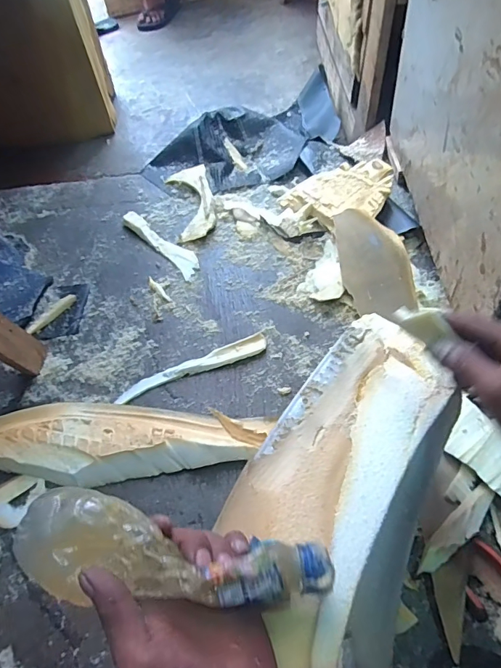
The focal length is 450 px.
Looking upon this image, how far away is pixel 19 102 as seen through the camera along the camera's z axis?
1.22m

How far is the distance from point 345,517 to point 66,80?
4.290 ft

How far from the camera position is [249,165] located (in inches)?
40.38

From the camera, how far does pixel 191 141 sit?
103.1 cm

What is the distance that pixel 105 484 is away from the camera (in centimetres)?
64.1

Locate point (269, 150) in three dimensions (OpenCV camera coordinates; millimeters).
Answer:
(43, -407, 1028)

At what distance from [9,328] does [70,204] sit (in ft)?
1.39

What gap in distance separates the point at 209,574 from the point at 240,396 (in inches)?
17.52

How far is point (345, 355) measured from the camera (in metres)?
0.49

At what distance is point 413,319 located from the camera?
364 mm

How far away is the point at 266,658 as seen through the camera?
0.906 ft

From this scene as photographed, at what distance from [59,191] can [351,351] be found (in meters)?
0.83

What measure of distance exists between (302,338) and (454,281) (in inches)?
9.77

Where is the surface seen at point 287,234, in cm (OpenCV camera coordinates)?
(7.0, -19.0, 88.0)

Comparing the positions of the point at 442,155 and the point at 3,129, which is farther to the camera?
the point at 3,129

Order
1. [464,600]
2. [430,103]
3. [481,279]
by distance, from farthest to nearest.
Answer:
[430,103] → [481,279] → [464,600]

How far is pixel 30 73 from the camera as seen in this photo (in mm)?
1180

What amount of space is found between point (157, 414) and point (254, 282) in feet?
1.01

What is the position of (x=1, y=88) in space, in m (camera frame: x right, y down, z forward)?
(-0.633, -0.623, 1.178)

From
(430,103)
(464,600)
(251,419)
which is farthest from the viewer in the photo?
(430,103)

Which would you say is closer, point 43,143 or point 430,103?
point 430,103

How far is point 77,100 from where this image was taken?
125.9 cm

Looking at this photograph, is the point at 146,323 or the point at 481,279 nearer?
the point at 481,279
